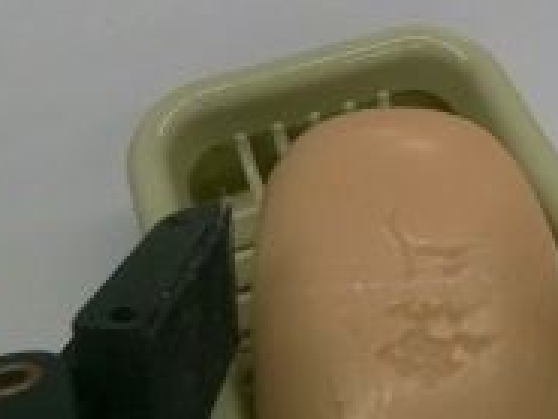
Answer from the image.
Q: The pale green soap dish at pixel (324,94) to the surface at (52,140), how far? Measure in millimetres. A rough figure will do. Answer in JSON.
A: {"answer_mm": 76}
Q: The surface at (149,34) to the surface at (173,360), how far? Measure in millimetres. A rough figure will do. Answer in JSON.
A: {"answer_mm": 137}
Q: The surface at (152,378) to the surface at (369,46), how far? Measure in millimetres. A rough figure will do. Answer in JSON.
A: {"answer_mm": 97}
Q: The surface at (453,318) to the surface at (88,384), how far? Measure in millimetres. A rough figure will do. Answer in JSON.
A: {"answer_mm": 40}
Q: Estimate depth: the pale green soap dish at pixel (324,94). Measure in millimetres. A rough figure will do. Answer in JSON.
A: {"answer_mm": 145}
